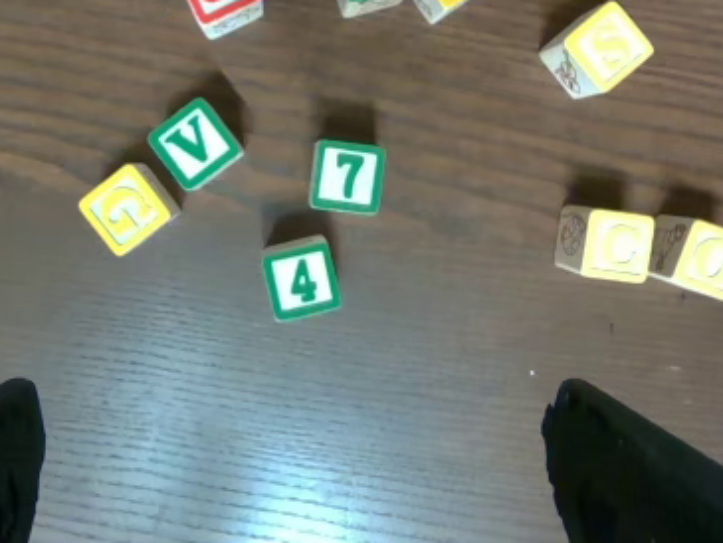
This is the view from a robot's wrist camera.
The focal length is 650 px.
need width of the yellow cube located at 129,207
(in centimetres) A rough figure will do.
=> 3 cm
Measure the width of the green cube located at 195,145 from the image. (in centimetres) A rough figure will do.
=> 3 cm
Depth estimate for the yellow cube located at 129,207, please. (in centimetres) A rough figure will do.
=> 28 cm
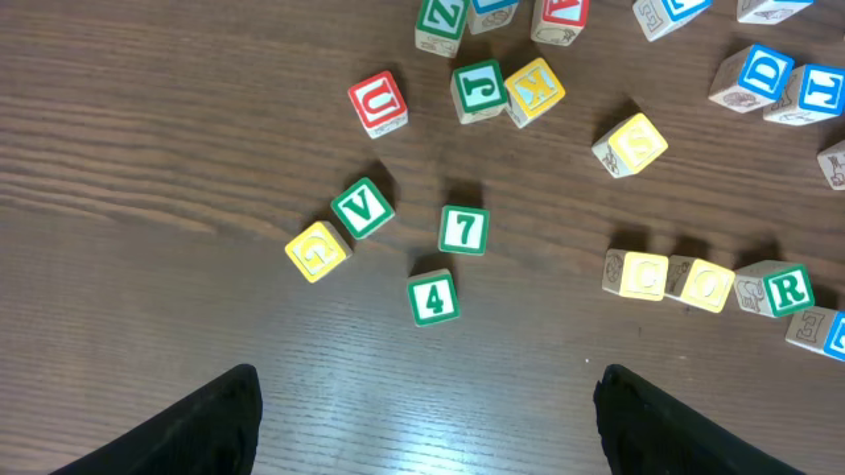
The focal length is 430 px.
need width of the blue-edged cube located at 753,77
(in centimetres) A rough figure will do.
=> 4 cm
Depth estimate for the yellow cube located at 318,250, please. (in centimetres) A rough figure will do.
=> 28 cm
